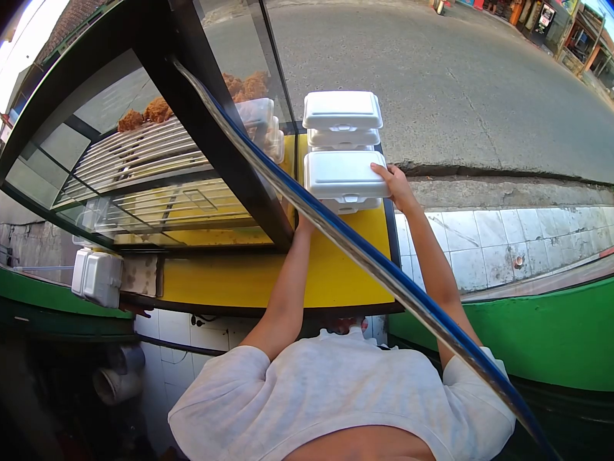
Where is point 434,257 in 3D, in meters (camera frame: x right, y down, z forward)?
(0.244, 0.053, 0.407)

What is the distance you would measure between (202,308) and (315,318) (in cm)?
36.2

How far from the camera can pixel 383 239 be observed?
0.583 metres

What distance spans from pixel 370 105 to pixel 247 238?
445 mm

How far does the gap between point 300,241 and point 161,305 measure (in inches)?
19.83

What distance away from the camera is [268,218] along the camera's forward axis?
418mm

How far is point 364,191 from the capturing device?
47.5cm

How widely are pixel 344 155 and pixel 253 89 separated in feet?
0.800

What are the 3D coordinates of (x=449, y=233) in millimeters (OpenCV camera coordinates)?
(976, 26, 1424)

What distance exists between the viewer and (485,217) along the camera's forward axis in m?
1.400

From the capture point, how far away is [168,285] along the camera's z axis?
620mm

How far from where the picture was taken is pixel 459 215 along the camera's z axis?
1449 millimetres

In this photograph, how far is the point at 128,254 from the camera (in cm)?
63.3

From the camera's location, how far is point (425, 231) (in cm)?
42.2

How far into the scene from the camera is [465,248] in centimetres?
137.8

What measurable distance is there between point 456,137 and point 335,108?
1744 mm

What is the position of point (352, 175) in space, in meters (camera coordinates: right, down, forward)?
(0.094, -0.115, 0.476)

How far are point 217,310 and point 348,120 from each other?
65.9 cm
